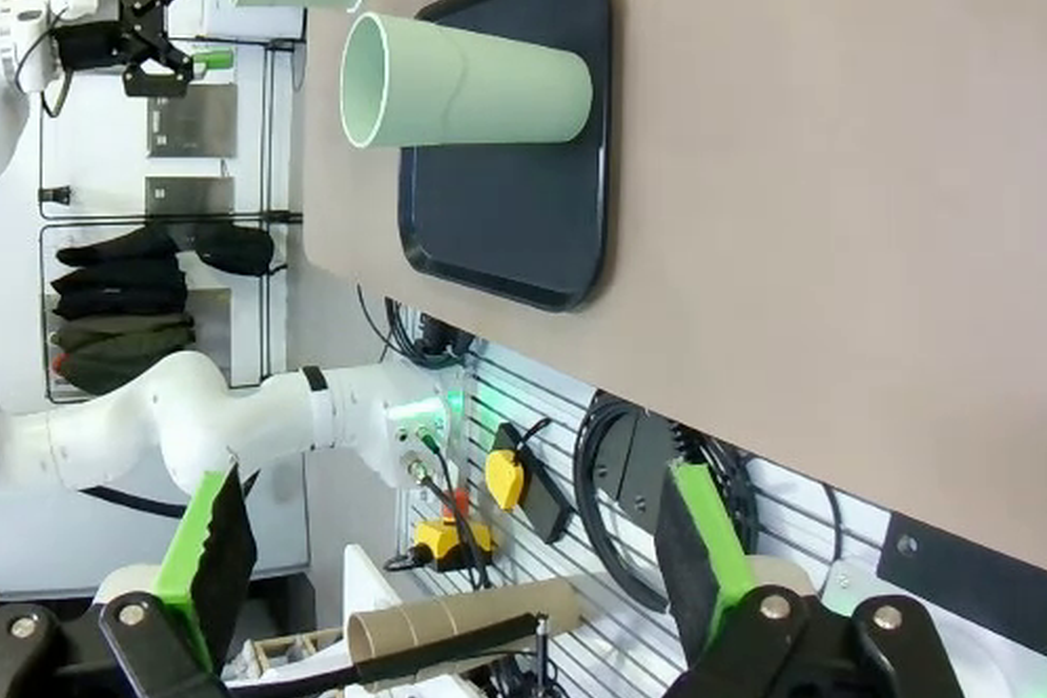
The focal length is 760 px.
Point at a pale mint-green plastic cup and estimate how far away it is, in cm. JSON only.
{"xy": [423, 85], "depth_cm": 44.8}
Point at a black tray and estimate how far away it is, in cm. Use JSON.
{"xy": [503, 219], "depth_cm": 63.2}
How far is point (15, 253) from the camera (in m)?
3.882
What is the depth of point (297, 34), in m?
4.193
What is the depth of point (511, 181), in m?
0.617
